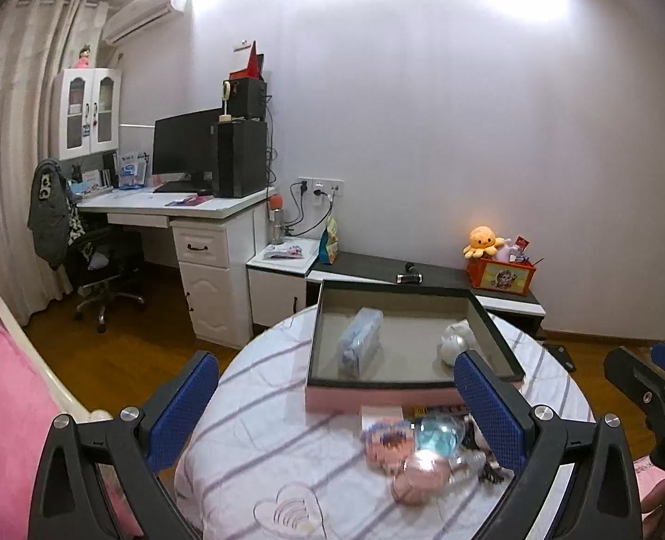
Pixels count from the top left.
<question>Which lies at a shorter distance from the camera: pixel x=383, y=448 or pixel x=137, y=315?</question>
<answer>Should be pixel x=383, y=448.</answer>
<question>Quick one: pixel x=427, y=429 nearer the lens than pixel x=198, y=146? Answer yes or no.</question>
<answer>Yes.</answer>
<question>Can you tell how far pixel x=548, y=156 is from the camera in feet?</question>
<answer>Somewhere near 3.6 ft.</answer>
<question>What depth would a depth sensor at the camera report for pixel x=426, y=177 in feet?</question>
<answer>It's about 4.3 ft away.</answer>
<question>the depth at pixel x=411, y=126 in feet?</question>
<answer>4.1 ft.</answer>
